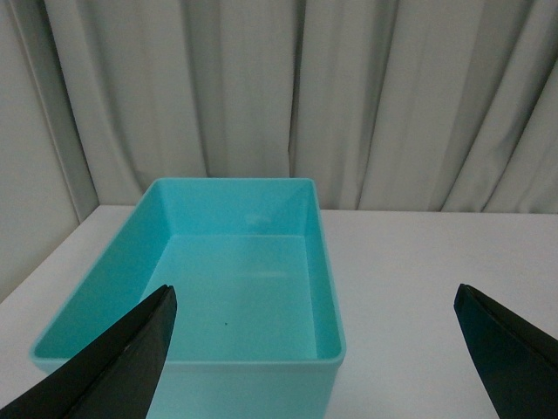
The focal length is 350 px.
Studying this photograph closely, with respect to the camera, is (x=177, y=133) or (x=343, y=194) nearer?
(x=177, y=133)

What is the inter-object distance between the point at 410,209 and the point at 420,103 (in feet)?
0.608

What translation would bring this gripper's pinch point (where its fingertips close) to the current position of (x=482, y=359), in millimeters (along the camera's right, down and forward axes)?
(44, 16, -13)

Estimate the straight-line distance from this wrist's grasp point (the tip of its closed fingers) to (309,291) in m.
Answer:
0.356

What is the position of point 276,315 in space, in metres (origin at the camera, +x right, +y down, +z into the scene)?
(-0.002, 0.120, 0.413)

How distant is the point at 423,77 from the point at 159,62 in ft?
1.162

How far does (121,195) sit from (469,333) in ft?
1.972

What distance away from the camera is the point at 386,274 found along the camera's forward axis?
0.483m

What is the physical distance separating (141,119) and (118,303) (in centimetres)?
28.5

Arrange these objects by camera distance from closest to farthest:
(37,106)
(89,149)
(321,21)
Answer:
(321,21) < (37,106) < (89,149)

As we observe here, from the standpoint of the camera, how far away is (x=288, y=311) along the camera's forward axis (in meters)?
0.419

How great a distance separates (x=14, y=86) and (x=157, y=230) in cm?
25.5

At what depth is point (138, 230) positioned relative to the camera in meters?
0.440

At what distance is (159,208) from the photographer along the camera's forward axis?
1.647 ft

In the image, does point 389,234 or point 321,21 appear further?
point 389,234

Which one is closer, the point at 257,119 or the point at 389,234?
the point at 257,119

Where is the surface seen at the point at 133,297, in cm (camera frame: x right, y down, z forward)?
(-17.5, 10.0, 41.8)

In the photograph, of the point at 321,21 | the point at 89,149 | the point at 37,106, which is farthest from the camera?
the point at 89,149

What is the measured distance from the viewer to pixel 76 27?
44.7 centimetres

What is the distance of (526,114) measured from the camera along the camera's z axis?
500mm

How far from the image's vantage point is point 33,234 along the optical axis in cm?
49.4

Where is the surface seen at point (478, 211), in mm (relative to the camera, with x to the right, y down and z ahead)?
(348, -5, 603)

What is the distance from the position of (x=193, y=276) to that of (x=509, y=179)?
51.7 centimetres

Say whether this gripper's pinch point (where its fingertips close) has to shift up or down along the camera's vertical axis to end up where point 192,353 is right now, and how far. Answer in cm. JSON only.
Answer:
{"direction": "down", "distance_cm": 12.6}

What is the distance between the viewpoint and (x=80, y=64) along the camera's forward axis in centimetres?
46.9

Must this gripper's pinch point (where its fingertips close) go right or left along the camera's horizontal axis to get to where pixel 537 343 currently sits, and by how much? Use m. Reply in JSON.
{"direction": "right", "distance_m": 0.047}

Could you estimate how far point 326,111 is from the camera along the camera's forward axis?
506 millimetres
